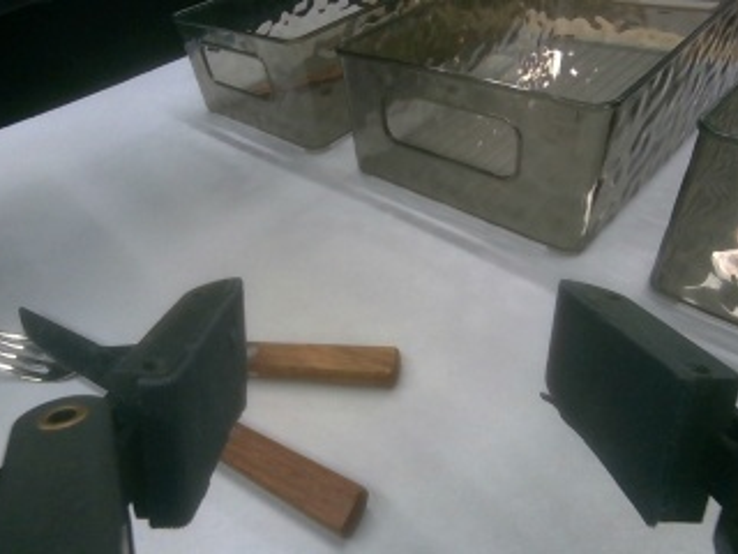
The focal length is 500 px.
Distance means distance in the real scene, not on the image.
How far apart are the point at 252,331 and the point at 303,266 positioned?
0.046 meters

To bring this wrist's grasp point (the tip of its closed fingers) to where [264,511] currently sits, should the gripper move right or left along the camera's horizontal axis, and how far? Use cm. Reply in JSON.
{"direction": "left", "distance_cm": 4.1}

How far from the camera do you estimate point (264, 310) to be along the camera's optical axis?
241 millimetres

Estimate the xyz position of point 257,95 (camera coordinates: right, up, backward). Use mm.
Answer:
(-80, 129, -353)

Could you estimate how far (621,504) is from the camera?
0.526 ft

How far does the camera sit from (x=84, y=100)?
1.539ft

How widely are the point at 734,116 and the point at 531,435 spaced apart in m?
0.146

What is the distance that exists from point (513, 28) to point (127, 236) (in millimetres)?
320

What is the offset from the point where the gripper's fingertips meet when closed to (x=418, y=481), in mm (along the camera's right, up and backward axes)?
(12, -64, -60)

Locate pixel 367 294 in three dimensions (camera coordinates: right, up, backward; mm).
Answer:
(-1, -8, -242)

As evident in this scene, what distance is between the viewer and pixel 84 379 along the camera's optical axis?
22.1 centimetres

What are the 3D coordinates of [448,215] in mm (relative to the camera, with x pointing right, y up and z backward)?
(43, 34, -277)

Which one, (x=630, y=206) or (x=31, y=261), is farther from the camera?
(x=31, y=261)

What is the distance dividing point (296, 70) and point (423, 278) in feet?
0.519

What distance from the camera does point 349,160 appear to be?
33.5 centimetres

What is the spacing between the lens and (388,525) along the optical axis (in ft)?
0.536

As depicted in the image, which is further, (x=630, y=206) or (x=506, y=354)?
(x=630, y=206)

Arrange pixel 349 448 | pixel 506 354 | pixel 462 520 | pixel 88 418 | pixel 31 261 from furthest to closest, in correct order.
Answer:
pixel 31 261, pixel 506 354, pixel 349 448, pixel 462 520, pixel 88 418

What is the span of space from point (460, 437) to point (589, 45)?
0.375 metres

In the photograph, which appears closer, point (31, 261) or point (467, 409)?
point (467, 409)

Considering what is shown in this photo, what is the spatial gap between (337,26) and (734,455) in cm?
30.5

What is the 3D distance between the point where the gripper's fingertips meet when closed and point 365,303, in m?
0.124

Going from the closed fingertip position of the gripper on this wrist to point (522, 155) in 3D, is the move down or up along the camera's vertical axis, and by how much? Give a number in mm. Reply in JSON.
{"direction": "up", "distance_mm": 60}

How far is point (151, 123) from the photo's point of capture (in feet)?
1.362

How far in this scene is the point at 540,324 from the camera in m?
0.216

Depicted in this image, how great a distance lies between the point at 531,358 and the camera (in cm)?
20.4

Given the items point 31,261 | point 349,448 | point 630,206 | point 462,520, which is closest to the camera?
point 462,520
